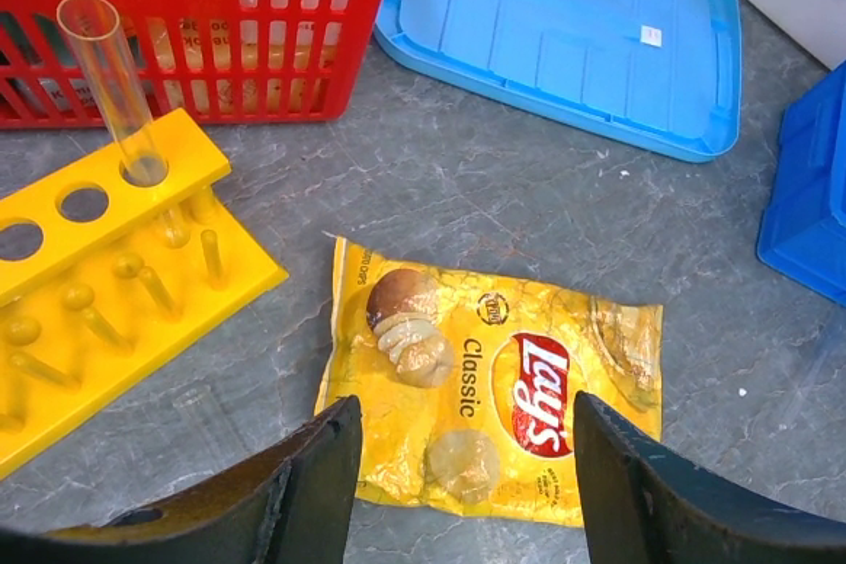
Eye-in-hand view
Scanning sideways across the image, starting from which edge, right or left, would the yellow test tube rack at (114,292) turn up later? right
Suppose the arm on whichever side of the frame is closer handles the yellow test tube rack at (114,292). Is that the right-side arm? no
If you had to point to where the blue bin at (838,186) isn't, would you point left or right of centre? left
